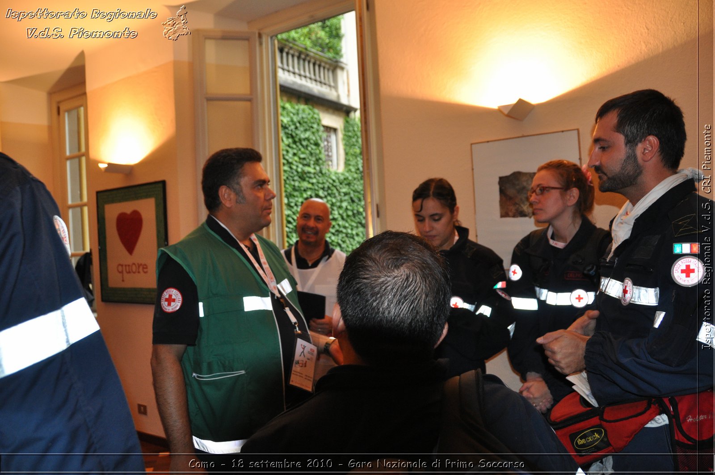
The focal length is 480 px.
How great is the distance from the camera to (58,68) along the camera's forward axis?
4863 millimetres

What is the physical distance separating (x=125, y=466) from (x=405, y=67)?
318 cm

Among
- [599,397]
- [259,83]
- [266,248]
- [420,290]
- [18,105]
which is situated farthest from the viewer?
[18,105]

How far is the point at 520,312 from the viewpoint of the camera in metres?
2.27

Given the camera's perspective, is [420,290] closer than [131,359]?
Yes

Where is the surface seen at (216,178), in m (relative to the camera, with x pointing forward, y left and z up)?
(2.08, 0.62, 0.26)

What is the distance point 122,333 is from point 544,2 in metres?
4.64

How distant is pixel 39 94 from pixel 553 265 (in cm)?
567

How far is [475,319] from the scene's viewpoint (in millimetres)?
2203

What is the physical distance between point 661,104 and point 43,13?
12.1 feet

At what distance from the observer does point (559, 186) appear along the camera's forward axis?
2.24 m

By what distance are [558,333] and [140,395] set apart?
14.1 ft

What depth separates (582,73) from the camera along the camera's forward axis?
2869mm

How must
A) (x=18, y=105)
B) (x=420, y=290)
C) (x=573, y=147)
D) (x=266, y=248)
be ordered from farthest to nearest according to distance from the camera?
(x=18, y=105)
(x=573, y=147)
(x=266, y=248)
(x=420, y=290)

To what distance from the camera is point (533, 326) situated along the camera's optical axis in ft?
7.35

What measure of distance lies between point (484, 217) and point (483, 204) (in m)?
0.09

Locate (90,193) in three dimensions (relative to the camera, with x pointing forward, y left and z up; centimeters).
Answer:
(505, 284, 47)

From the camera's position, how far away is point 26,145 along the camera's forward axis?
547 cm

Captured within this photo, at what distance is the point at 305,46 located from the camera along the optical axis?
1241 centimetres

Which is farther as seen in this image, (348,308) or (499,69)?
(499,69)

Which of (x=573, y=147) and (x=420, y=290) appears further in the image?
(x=573, y=147)

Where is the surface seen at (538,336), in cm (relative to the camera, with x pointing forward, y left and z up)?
(224, -85, -46)

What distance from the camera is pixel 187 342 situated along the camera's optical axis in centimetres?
168
